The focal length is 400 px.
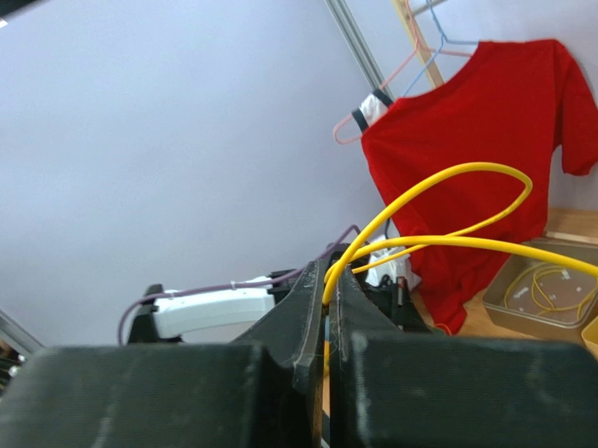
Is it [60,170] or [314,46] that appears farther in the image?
[314,46]

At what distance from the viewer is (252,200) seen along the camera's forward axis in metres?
1.006

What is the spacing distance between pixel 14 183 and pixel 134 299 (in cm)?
32.7

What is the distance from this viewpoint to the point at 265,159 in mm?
1008

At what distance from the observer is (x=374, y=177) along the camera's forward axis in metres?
0.719

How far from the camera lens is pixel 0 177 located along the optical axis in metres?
0.794

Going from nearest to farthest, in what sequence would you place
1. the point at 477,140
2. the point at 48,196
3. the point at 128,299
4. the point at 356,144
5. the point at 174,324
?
1. the point at 174,324
2. the point at 477,140
3. the point at 48,196
4. the point at 128,299
5. the point at 356,144

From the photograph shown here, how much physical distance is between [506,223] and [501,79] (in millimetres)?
281

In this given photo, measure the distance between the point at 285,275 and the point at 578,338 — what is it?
1.581ft

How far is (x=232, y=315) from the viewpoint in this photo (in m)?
0.629

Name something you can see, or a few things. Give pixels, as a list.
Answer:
- yellow cable (462, 241)

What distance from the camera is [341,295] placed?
103 mm

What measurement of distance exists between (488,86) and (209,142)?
60.4 cm

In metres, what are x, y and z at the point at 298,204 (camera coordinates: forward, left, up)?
(1.059, 0.000, 0.051)

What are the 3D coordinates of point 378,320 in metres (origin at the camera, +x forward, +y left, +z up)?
(0.086, -0.017, -0.021)

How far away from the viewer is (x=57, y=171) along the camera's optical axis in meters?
0.830

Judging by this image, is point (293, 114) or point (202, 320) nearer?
point (202, 320)

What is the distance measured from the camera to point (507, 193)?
2.516 ft
